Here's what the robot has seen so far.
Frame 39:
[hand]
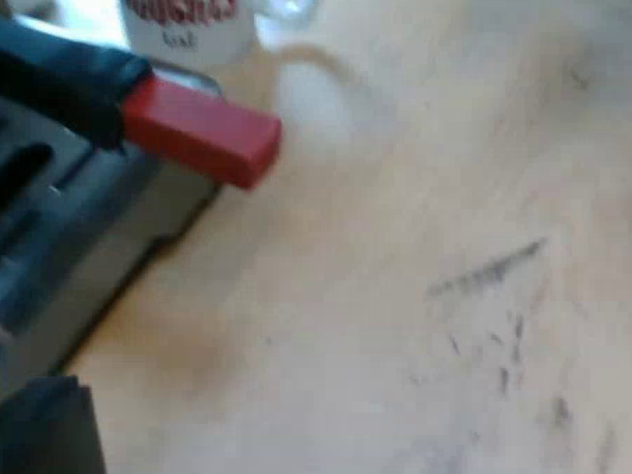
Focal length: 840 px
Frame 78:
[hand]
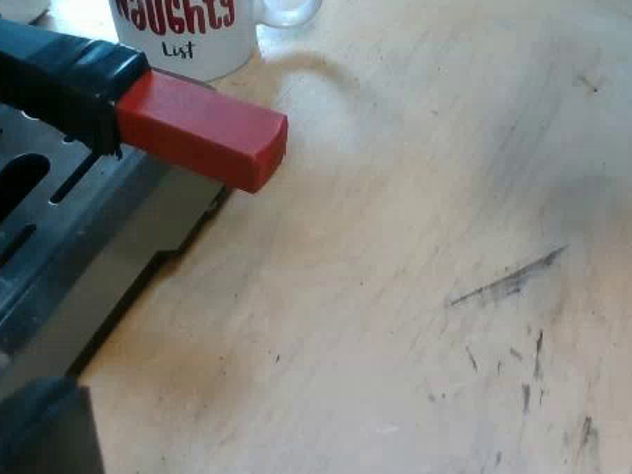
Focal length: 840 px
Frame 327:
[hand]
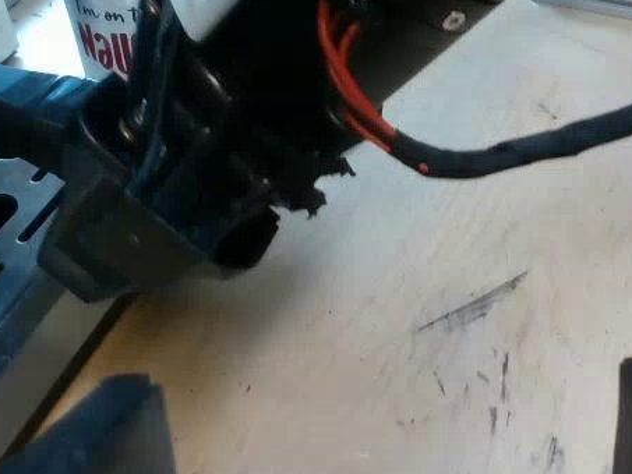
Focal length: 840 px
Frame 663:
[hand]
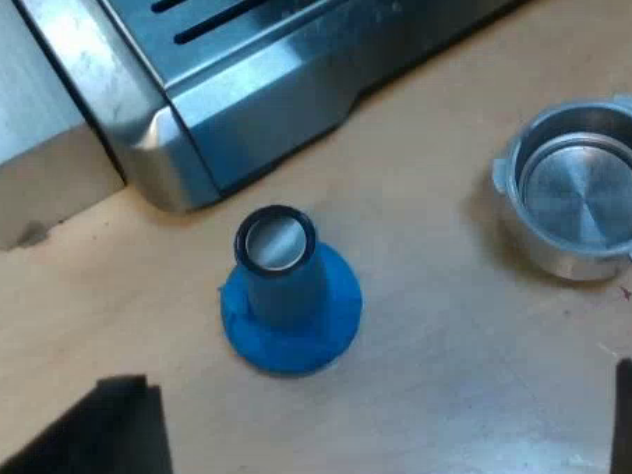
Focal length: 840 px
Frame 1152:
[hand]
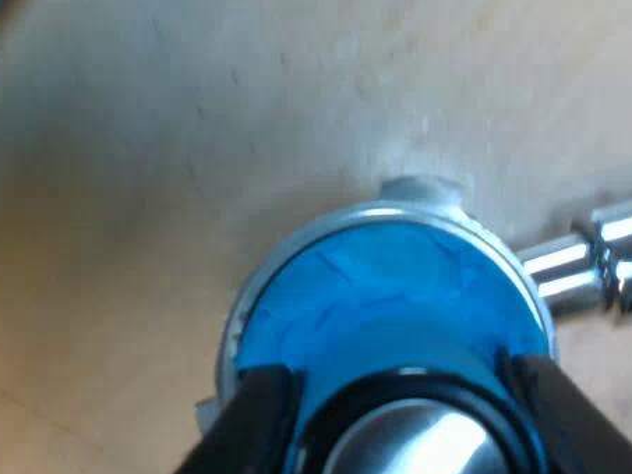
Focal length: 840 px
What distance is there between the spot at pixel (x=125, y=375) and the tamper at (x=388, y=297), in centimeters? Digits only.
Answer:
8.0
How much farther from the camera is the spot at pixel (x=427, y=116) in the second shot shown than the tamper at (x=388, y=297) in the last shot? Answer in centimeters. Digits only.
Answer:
35.0
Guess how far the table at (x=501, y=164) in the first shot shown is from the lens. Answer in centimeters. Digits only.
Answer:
45.8
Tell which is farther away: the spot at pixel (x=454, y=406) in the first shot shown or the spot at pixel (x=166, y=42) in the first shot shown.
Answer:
spot at pixel (x=166, y=42) in the first shot shown
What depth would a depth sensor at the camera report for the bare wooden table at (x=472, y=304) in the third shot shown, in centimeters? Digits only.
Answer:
40.4
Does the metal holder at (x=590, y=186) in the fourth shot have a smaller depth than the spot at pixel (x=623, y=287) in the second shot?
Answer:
Yes.
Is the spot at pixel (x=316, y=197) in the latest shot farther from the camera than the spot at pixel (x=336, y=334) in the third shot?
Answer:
No.
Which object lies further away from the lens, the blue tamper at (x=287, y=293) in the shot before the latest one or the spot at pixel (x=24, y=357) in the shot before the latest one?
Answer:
spot at pixel (x=24, y=357) in the shot before the latest one
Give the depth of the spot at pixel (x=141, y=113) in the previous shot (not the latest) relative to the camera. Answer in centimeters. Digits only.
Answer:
28.7
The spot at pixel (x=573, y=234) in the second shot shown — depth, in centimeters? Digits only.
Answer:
41.2
